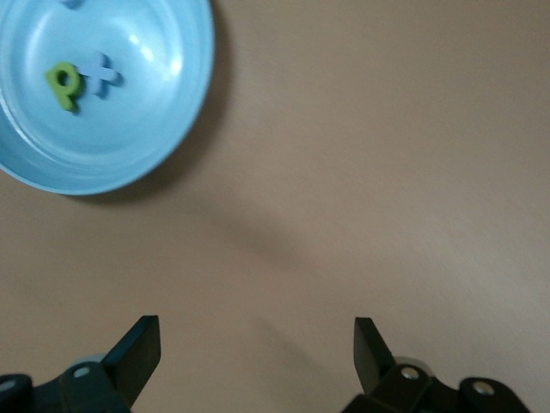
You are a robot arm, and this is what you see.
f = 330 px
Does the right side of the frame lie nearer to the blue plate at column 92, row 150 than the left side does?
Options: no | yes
no
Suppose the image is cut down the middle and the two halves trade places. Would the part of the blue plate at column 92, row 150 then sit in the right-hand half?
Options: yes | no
yes
